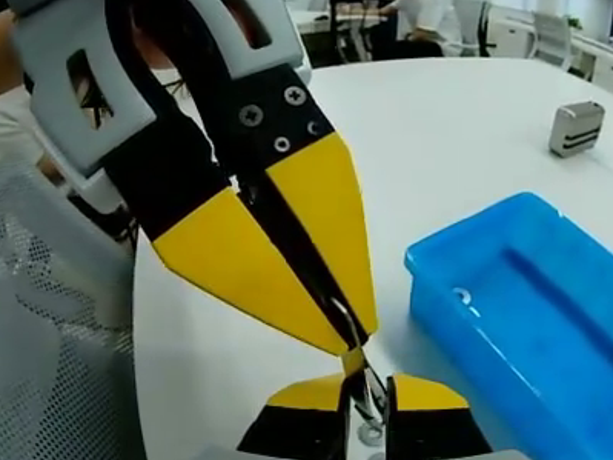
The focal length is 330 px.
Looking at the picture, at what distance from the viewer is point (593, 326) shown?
0.155m

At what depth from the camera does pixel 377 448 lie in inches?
5.78

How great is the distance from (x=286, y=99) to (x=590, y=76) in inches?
128.88

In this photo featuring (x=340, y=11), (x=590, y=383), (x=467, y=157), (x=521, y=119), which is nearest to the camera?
(x=590, y=383)

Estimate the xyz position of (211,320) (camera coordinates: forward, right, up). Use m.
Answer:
(0.227, -0.072, -0.067)

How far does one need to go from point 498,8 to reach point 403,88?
180.83 inches

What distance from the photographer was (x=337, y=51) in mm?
2126

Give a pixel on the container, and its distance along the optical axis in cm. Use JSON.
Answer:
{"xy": [546, 333], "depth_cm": 17.0}

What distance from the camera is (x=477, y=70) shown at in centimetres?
64.2

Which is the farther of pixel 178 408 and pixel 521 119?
pixel 521 119

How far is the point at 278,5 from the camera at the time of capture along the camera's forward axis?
0.075 meters

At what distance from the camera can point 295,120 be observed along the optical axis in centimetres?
7.4

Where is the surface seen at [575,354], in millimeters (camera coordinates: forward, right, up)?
(151, 175, -90)

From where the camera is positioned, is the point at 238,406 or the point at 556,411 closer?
the point at 556,411

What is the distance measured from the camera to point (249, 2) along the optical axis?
0.073 metres

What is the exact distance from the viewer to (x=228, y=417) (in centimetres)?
17.1

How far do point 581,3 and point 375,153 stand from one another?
20.558 feet

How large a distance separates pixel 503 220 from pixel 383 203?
0.124m
